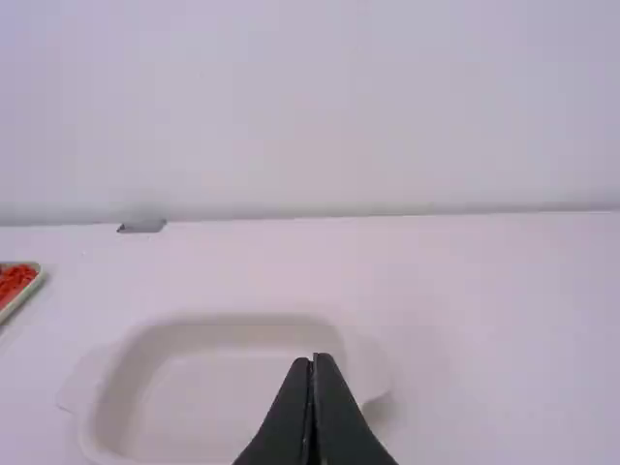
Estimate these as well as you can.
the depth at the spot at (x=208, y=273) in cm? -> about 46.0 centimeters
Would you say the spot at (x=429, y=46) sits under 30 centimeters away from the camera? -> no
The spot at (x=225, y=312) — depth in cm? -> about 34.5 centimeters
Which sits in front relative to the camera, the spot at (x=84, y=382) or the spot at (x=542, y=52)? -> the spot at (x=84, y=382)
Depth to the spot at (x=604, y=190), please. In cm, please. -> about 58.8 centimeters
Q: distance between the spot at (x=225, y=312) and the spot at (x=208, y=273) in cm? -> about 12.6 centimeters
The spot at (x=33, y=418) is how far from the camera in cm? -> about 29.7 centimeters
